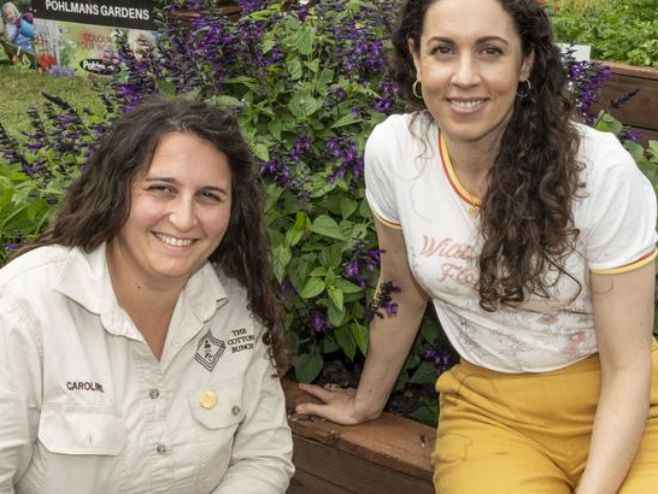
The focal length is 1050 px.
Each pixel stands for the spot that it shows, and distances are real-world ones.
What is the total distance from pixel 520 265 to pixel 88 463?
959 mm

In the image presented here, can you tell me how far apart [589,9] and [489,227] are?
4.91 meters

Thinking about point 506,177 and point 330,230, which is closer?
point 506,177

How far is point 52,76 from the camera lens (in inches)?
312

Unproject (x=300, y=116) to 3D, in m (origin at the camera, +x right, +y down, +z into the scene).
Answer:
(-0.08, -0.35, 2.84)

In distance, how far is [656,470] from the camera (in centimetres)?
217

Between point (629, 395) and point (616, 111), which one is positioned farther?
point (616, 111)

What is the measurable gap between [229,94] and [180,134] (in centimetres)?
91

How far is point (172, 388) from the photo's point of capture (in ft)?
7.14

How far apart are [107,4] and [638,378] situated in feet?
19.8

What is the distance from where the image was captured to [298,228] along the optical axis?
272 cm

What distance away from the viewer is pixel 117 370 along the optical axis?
2100 millimetres

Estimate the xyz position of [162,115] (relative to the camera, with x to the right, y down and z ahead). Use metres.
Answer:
(-0.35, -0.27, 2.17)

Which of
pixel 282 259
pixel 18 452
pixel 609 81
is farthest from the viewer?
pixel 609 81

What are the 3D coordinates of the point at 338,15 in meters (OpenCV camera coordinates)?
(0.03, -0.68, 3.07)

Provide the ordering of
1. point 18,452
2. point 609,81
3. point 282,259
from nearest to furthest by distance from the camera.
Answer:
point 18,452
point 282,259
point 609,81

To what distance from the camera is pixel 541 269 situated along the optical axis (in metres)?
2.21

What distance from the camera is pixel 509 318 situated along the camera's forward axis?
2297mm

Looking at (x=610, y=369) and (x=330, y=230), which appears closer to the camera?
(x=610, y=369)

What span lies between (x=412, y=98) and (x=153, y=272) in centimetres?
76

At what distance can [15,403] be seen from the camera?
1.95 meters

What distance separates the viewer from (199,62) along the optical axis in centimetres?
293

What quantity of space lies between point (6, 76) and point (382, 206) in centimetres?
606
